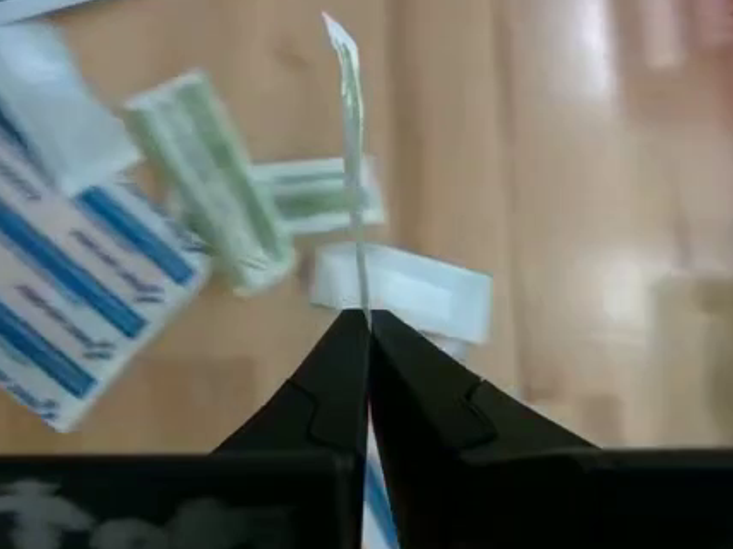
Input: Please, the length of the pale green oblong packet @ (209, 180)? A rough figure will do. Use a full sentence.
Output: The object referred to as the pale green oblong packet @ (209, 180) is roughly 0.06 m long.
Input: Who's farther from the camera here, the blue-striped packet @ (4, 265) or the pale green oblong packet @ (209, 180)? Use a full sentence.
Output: Of the pair the blue-striped packet @ (4, 265) and the pale green oblong packet @ (209, 180), the one farther out is the pale green oblong packet.
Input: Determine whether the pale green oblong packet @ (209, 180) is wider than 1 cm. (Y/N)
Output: Y
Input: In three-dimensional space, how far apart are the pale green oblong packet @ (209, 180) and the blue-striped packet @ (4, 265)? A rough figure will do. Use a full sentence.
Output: The distance separating the pale green oblong packet @ (209, 180) and the blue-striped packet @ (4, 265) is roughly 0.05 m.
